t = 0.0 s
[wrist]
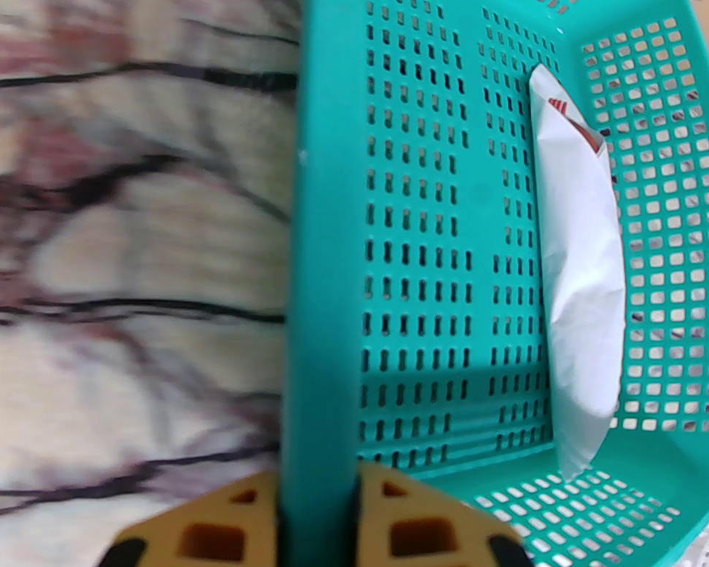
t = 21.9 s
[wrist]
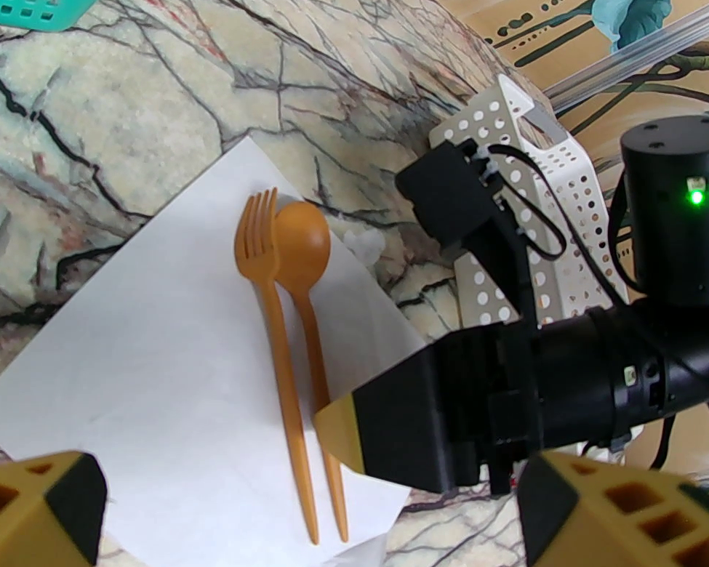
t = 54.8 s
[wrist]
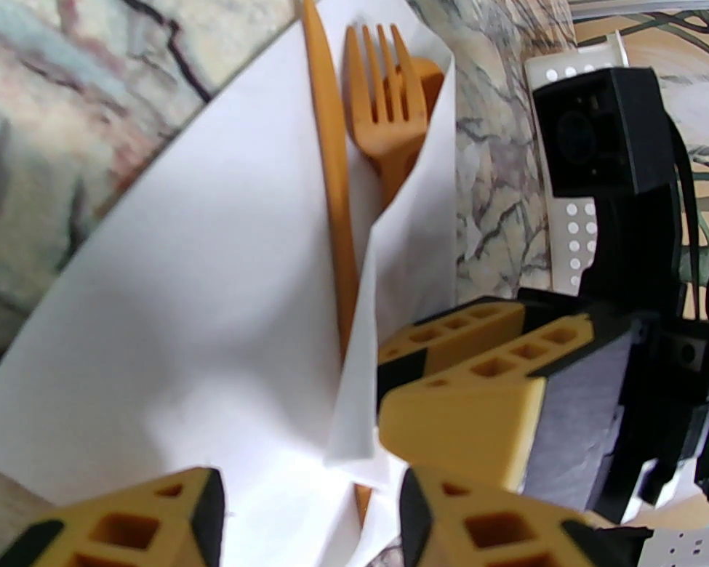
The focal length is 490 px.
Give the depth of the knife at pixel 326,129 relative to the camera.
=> 13.3 centimeters
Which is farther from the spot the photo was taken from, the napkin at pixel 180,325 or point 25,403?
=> the napkin at pixel 180,325
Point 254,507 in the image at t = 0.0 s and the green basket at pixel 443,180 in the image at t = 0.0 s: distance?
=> 17.9 centimeters
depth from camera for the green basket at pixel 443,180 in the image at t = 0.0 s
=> 22.0 centimeters
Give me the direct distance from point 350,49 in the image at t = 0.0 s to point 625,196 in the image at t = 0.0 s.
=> 23.5 centimeters
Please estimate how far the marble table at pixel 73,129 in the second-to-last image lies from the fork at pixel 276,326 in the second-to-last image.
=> 13.1 centimeters
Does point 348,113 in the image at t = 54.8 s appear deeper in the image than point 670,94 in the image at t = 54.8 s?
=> no
